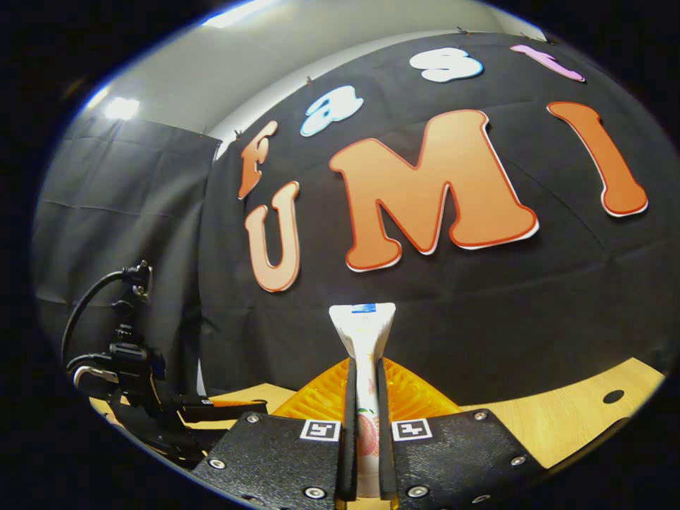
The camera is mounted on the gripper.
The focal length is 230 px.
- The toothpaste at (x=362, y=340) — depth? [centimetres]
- 14.0 centimetres
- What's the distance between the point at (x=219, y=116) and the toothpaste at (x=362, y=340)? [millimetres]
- 1993 millimetres
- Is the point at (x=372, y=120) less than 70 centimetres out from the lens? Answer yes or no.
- Yes
